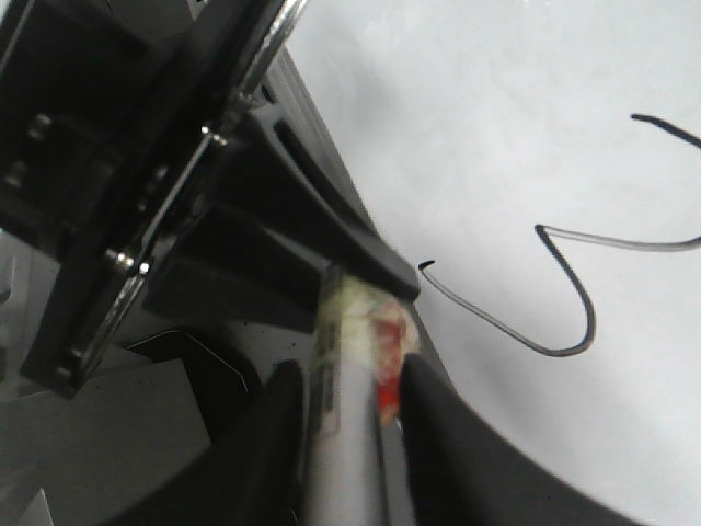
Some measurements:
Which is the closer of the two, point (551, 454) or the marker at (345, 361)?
The marker at (345, 361)
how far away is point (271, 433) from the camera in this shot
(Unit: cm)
~8.2 cm
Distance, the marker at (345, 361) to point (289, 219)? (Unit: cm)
~4.8 cm
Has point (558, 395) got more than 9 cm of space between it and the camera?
Yes
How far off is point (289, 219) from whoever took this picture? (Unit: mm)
~144 mm
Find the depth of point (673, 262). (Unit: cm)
~19.0 cm
